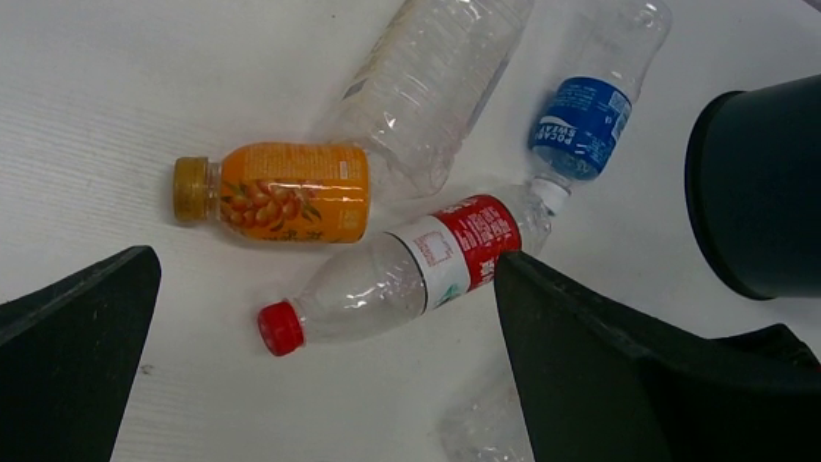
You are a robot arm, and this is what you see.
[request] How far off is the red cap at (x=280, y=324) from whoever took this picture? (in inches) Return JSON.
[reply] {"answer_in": 13.6}
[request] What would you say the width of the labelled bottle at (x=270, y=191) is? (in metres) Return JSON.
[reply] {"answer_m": 0.058}
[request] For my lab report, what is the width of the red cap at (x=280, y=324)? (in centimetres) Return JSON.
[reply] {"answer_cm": 2.4}
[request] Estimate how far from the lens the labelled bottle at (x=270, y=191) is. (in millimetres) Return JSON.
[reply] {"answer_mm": 332}
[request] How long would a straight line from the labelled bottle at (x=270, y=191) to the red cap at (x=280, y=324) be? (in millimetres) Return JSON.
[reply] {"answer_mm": 82}
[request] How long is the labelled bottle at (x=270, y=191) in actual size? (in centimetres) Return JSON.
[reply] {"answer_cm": 11.5}
